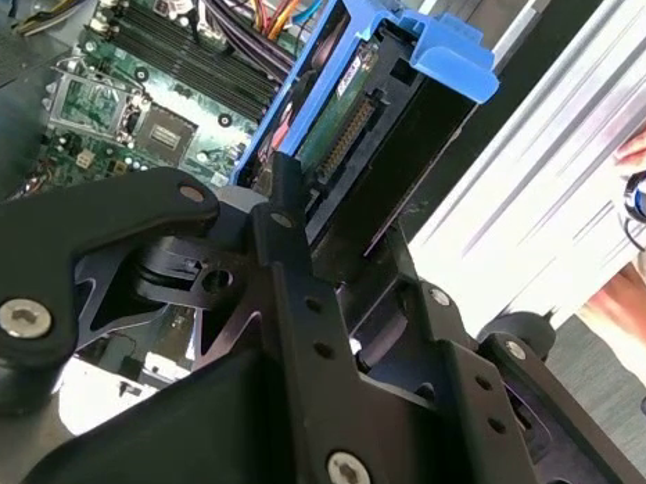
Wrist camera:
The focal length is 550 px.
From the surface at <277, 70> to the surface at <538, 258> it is 0.32 metres.
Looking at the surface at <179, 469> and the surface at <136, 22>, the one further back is the surface at <136, 22>.
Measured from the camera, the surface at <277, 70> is 0.36 metres away.
